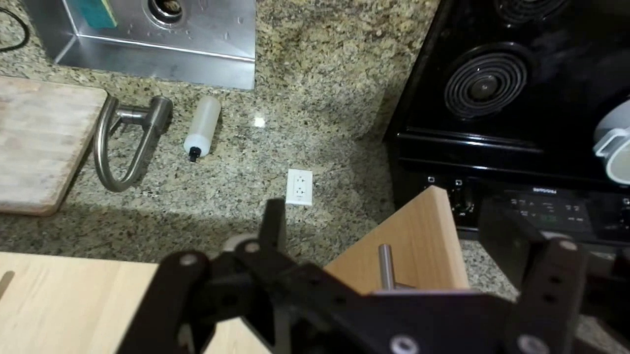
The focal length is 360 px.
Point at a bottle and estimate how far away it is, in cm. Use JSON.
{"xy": [203, 123], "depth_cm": 96.5}
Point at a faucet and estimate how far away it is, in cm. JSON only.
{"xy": [156, 116], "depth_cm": 100.6}
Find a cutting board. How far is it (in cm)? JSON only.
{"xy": [44, 148], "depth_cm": 89.6}
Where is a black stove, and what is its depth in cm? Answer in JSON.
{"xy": [492, 123], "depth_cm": 96.1}
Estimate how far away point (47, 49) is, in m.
0.946
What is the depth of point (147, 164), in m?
0.974
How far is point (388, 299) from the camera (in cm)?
9.4
